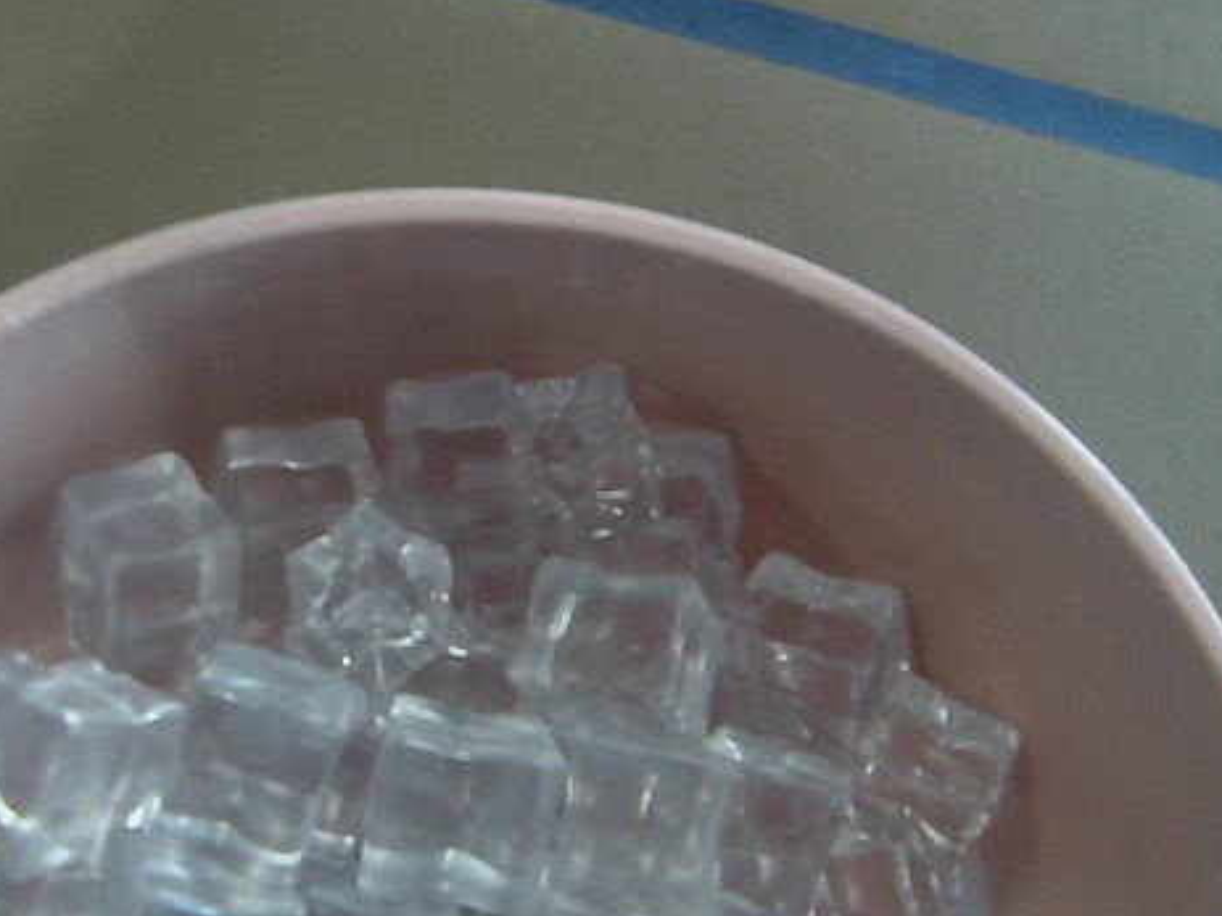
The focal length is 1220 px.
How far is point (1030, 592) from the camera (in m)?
0.156
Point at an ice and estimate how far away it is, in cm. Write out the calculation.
Position in the image: (463, 793)
Edges: (445, 901), (479, 714)
Apparent size = sqrt((479 - 445)**2 + (901 - 714)**2) = 190 px
Real size ~ 2.5 cm
Depth = focal length * real size / apparent size = 1220 * 2.5 / 190 = 16.1 cm
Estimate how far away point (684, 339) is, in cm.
15.6
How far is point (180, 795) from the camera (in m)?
0.165
